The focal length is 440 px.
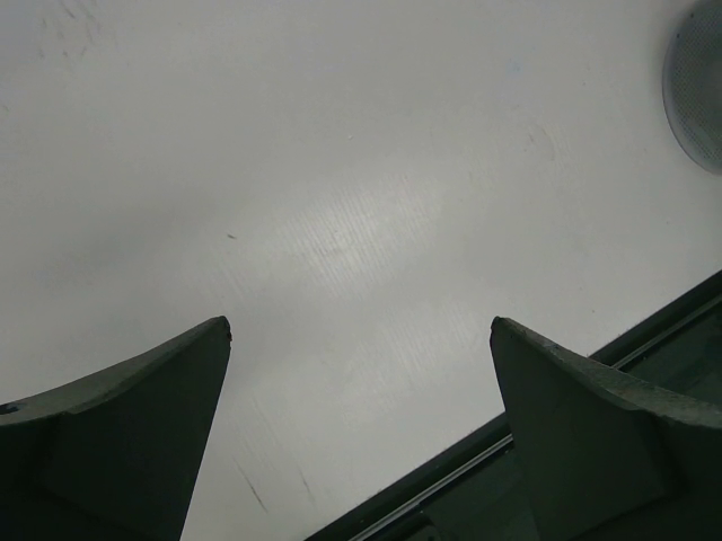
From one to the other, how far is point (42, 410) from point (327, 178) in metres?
0.331

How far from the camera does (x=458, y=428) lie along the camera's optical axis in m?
0.431

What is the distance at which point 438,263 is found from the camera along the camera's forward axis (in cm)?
41.5

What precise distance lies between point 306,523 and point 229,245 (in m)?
0.259

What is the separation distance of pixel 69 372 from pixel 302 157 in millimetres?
254

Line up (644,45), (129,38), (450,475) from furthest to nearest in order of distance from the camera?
(644,45) > (450,475) > (129,38)

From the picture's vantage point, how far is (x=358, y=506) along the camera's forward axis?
0.410 meters

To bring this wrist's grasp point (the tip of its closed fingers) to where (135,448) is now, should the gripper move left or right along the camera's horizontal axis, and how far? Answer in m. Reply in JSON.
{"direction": "left", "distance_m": 0.045}

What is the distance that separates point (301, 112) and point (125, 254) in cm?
18.5

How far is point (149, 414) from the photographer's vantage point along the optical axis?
9.4 centimetres

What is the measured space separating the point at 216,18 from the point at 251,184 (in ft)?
0.443

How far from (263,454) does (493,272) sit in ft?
0.889

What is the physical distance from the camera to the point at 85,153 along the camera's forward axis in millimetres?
337

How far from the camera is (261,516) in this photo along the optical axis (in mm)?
387

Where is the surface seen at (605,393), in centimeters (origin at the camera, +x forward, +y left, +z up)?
(8.3, -4.6, -2.2)

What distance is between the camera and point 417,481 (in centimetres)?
42.4

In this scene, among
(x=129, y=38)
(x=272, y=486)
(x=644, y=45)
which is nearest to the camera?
(x=129, y=38)

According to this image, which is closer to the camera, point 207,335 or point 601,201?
point 207,335

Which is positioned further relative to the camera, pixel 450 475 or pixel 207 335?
pixel 450 475

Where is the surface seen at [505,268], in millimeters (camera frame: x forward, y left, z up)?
(434, -140, 9)

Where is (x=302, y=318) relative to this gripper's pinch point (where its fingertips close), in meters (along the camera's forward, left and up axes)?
(0.236, 0.051, -0.018)

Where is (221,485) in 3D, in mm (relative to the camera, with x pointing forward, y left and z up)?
(377, 122, -178)

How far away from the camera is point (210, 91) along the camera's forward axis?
0.357 metres

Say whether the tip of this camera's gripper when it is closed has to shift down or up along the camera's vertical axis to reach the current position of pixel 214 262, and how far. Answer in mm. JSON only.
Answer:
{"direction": "up", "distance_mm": 30}

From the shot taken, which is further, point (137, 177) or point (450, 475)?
point (450, 475)

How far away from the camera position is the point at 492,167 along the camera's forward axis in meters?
0.424

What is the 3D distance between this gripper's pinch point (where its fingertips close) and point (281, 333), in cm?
24.5
